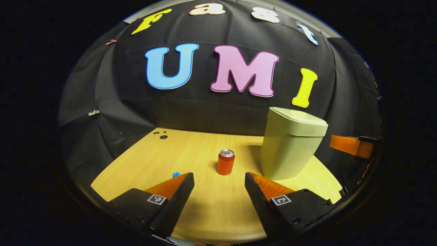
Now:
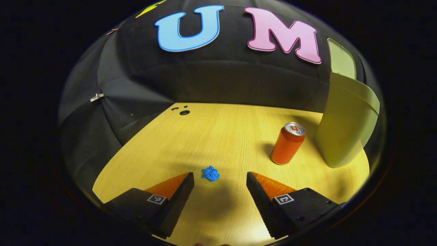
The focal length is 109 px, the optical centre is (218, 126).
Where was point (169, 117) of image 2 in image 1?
[152, 140]
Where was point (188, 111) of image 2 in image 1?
[166, 136]
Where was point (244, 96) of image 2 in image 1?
[208, 126]
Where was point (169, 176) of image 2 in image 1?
[152, 178]
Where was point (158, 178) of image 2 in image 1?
[145, 179]
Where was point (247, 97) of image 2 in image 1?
[210, 126]
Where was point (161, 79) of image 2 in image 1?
[147, 108]
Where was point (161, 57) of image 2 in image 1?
[148, 90]
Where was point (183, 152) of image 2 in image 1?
[161, 165]
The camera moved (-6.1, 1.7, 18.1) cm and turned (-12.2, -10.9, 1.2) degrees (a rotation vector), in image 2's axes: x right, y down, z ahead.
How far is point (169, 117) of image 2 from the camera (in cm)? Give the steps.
Same point in image 1: (152, 140)
Lens distortion: too large to triangulate
Depth by eye ≈ 48.1 cm
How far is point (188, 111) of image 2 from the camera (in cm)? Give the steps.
Same point in image 1: (166, 136)
Lens distortion: too large to triangulate
Depth by eye ≈ 52.1 cm
